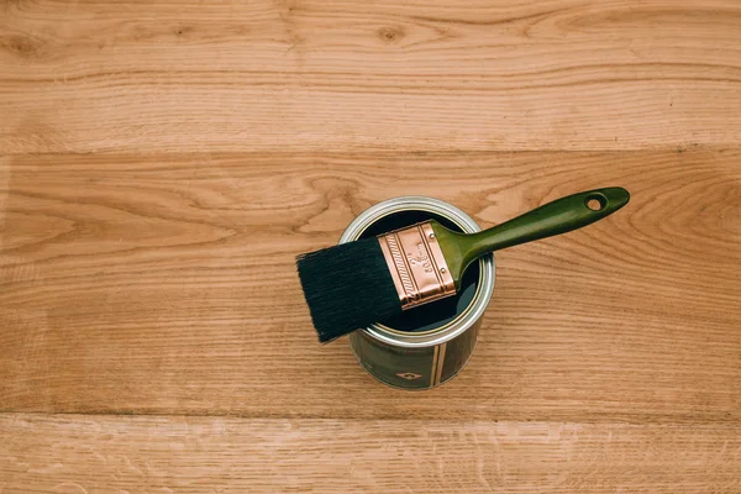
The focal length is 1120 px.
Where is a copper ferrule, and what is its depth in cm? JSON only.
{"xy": [416, 264], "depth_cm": 74.8}
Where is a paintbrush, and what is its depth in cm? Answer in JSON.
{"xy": [425, 261], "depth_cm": 74.8}
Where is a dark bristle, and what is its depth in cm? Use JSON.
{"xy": [347, 288], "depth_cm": 74.5}
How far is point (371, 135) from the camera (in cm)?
93.2
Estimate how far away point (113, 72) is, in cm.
97.0
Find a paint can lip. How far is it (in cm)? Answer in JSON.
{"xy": [483, 263], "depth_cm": 76.9}
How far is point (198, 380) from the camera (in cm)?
85.4
